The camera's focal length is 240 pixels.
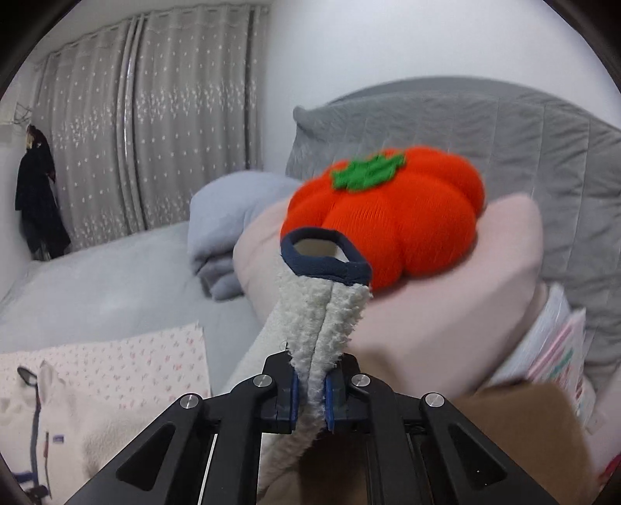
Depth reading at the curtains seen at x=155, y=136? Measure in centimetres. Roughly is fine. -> 149 cm
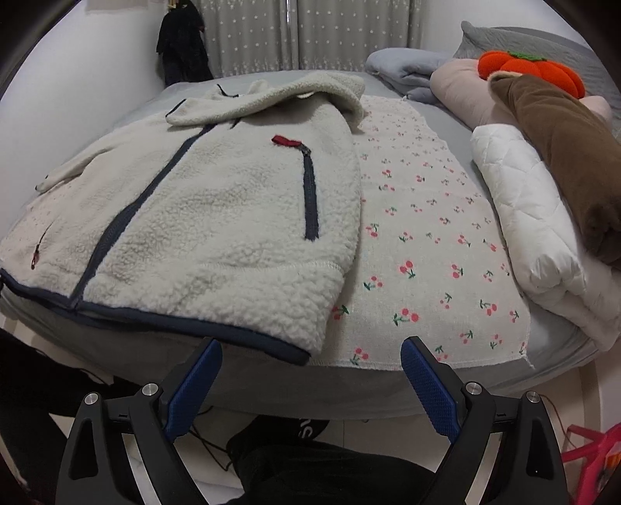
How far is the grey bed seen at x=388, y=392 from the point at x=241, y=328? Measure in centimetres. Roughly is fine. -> 11 cm
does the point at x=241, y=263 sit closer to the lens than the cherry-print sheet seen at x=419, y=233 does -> yes
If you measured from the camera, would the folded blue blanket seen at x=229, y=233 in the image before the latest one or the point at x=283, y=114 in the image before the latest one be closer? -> the folded blue blanket seen at x=229, y=233 in the image before the latest one
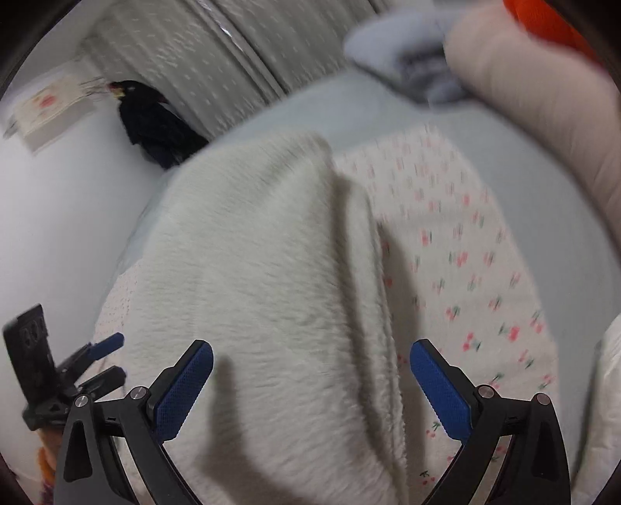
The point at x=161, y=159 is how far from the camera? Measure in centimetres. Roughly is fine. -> 177 cm
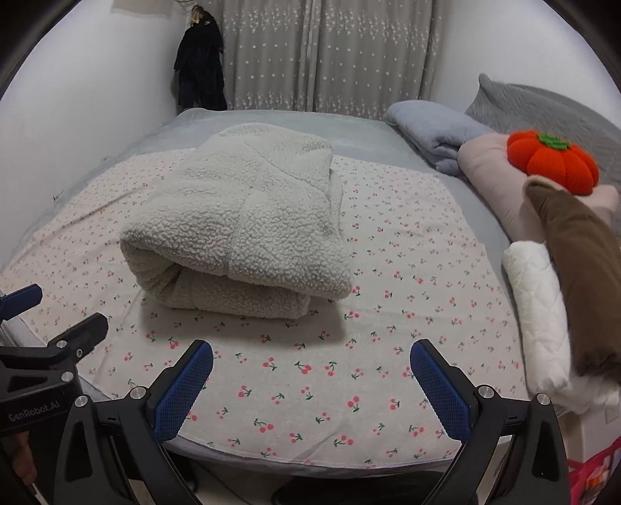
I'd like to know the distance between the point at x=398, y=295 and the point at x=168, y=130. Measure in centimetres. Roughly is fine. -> 139 cm
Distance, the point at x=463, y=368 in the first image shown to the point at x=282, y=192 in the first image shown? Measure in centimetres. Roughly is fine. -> 66 cm
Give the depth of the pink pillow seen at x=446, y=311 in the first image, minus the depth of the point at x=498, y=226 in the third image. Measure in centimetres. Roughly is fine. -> 4 cm
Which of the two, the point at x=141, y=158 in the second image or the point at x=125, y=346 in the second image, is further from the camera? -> the point at x=141, y=158 in the second image
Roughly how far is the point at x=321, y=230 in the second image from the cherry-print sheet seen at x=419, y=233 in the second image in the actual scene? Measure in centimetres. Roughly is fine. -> 11 cm
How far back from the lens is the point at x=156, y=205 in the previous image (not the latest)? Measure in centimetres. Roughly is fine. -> 108 cm
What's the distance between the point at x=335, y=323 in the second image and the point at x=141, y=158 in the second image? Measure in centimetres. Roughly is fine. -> 40 cm
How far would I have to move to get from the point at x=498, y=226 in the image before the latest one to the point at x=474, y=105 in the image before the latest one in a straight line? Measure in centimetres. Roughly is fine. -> 32 cm
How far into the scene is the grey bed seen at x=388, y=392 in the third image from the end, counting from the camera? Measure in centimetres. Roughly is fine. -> 15 cm
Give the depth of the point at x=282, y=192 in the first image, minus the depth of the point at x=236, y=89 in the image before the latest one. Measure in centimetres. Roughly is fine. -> -84 cm
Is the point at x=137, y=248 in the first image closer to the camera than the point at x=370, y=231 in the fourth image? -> no
